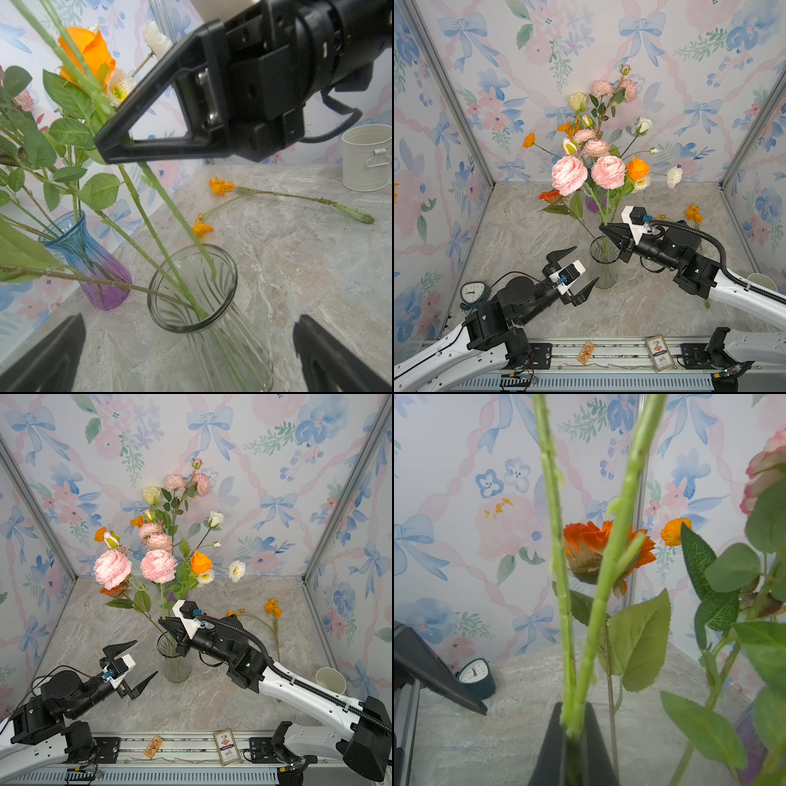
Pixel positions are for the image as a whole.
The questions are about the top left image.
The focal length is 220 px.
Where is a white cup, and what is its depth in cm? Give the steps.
Location: (366, 157)
Edges: (368, 124), (368, 191)
Span in pixels = 191 - 124 = 67 px
True span ≈ 14.7 cm
Depth = focal length · true span / span in pixels = 220 · 14.7 / 67 = 48.3 cm
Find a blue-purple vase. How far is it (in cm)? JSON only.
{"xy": [87, 257], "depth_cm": 48.7}
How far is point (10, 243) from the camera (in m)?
0.189
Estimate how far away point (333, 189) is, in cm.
55.8
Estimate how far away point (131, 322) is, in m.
0.481
